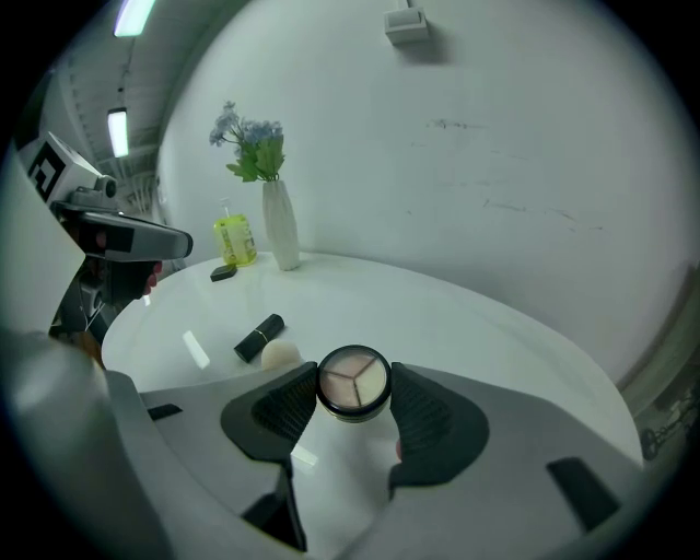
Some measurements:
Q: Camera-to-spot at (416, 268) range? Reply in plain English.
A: The spot at (416, 268) has a depth from the camera of 0.39 m.
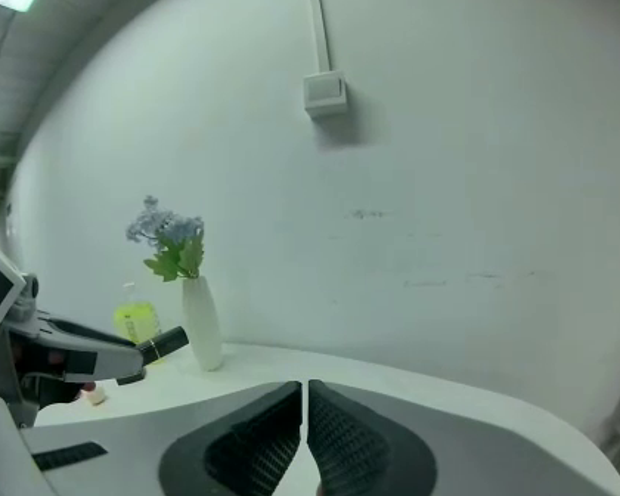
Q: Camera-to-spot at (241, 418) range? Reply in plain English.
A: The spot at (241, 418) has a depth from the camera of 0.06 m.
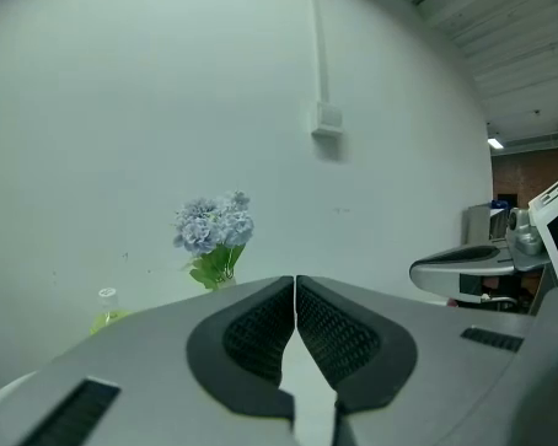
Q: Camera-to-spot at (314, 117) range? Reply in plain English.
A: The spot at (314, 117) has a depth from the camera of 0.46 m.
